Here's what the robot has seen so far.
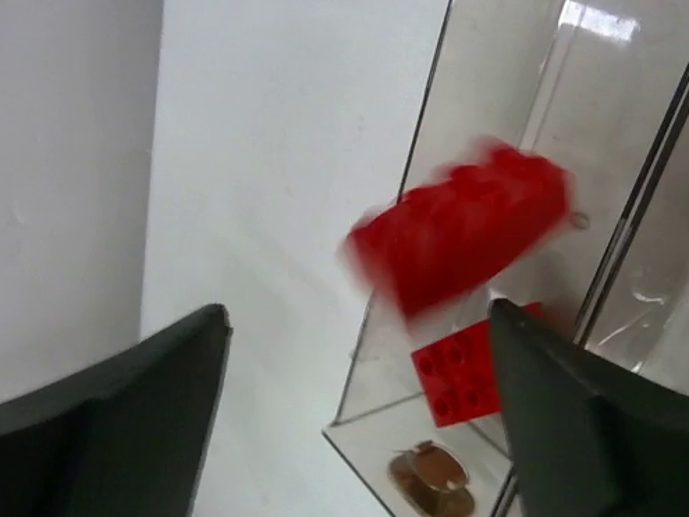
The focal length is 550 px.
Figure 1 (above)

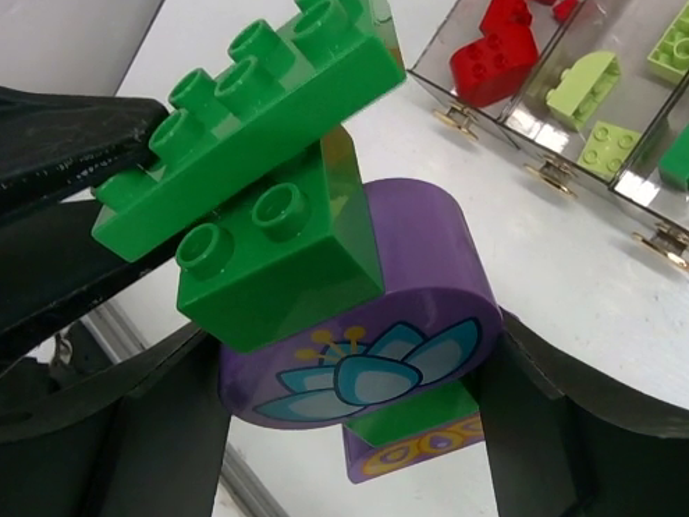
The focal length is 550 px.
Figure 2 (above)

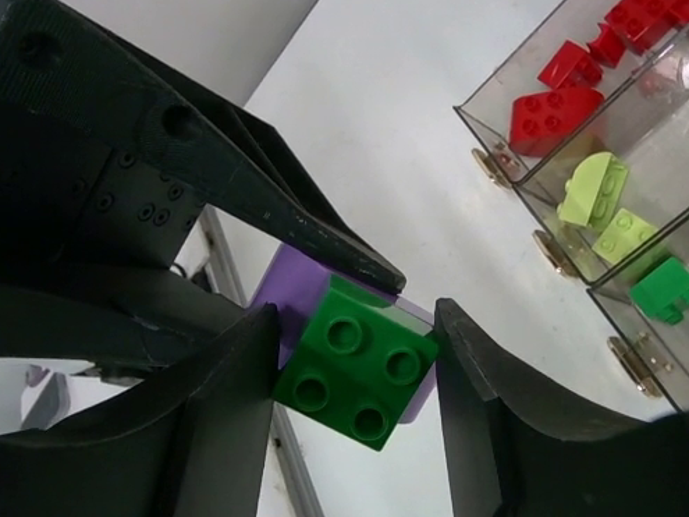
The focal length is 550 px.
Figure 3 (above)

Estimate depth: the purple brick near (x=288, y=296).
approx. 0.158 m
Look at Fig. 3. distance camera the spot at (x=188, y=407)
approx. 0.083 m
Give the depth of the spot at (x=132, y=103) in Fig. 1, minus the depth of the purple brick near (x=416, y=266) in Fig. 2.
0.495 m
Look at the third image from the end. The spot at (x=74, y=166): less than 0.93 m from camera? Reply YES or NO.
YES
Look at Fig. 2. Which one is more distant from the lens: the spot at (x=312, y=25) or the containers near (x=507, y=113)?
the containers near (x=507, y=113)
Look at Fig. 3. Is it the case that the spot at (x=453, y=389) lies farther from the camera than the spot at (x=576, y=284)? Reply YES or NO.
NO
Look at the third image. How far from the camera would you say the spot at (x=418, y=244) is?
approx. 0.458 m
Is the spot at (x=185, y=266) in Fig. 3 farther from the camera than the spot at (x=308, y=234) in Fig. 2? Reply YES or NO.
YES
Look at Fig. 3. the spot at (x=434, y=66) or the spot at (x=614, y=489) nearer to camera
the spot at (x=614, y=489)
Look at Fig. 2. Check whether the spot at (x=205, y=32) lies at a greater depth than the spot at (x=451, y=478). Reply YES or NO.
YES
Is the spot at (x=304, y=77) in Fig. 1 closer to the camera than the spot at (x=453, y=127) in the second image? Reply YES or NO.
YES
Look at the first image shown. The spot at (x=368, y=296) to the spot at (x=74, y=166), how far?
approx. 0.433 m
